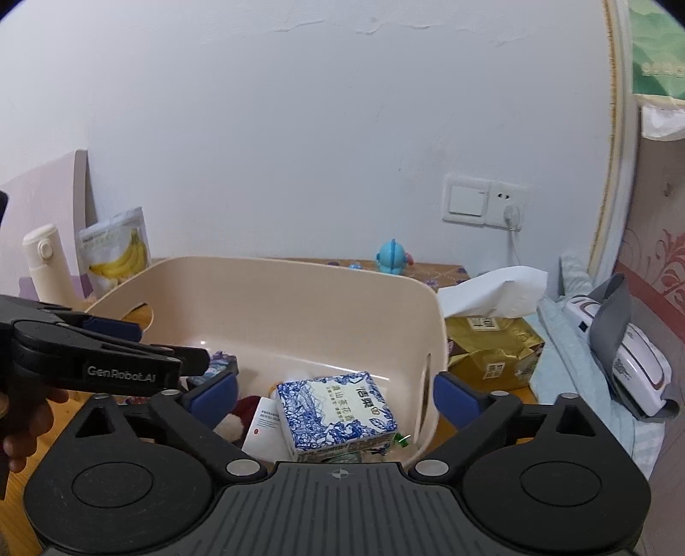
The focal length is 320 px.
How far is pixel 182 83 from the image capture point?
45.3 cm

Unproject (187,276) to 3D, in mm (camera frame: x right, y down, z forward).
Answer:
(-175, -29, 337)

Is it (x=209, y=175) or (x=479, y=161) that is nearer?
(x=479, y=161)

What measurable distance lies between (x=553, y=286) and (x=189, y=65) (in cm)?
90.6

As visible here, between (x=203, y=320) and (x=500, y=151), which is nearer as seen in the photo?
(x=203, y=320)

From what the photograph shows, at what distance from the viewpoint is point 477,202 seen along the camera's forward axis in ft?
1.794

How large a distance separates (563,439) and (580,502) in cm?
2.3

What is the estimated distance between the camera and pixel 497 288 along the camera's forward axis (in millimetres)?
290

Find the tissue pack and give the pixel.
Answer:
(336, 412)

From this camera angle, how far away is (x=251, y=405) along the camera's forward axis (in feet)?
0.901

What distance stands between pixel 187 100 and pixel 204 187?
0.185m

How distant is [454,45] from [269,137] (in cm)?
38.3

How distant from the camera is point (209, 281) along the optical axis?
339 mm

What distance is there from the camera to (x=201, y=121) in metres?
0.496

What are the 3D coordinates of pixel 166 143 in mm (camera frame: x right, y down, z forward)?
(-347, -317, 516)

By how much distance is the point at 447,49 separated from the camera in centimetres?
40.8

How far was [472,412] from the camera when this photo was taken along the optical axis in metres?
0.099
